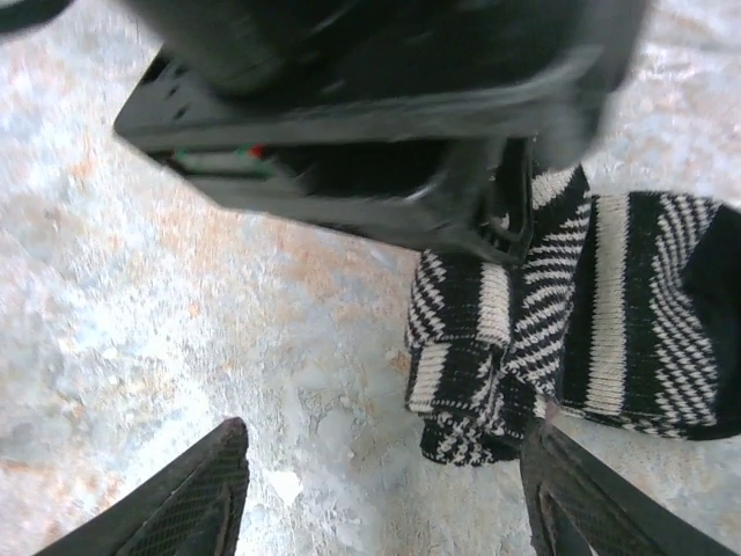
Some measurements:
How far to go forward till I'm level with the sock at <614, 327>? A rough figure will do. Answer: 2 in
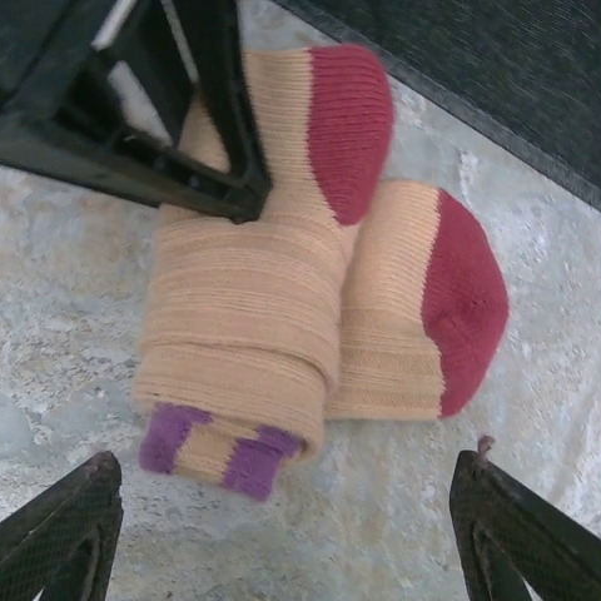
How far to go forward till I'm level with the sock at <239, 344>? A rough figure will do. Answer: 1 in
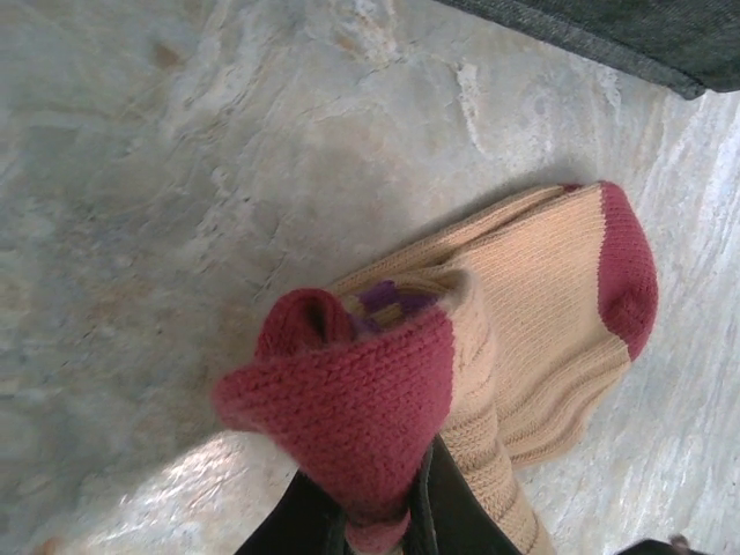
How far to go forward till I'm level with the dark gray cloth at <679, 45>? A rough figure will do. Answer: 4 in
